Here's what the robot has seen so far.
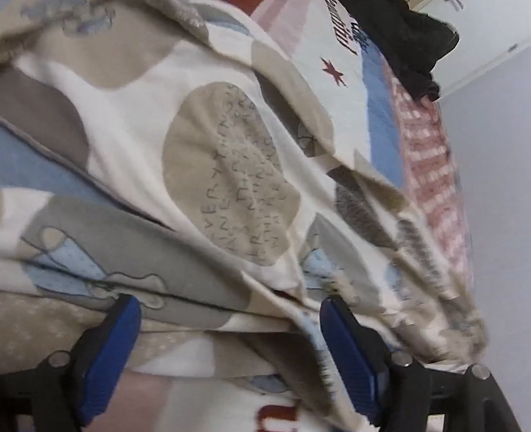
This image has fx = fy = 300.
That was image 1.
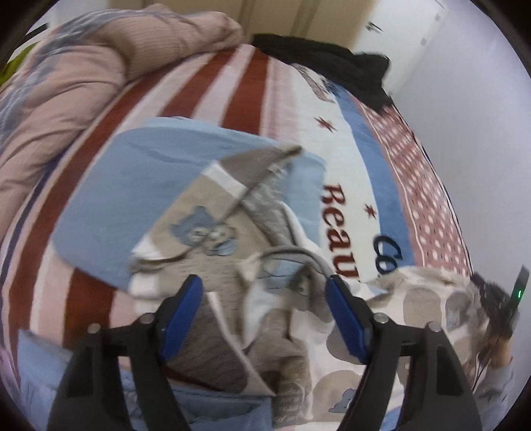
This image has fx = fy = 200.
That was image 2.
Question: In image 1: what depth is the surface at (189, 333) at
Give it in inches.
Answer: 5.8

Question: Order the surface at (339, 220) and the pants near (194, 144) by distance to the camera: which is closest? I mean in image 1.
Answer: pants near (194, 144)

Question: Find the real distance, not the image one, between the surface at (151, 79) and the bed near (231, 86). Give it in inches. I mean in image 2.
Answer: 9.5

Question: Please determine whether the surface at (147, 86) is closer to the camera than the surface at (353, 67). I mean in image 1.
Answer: yes

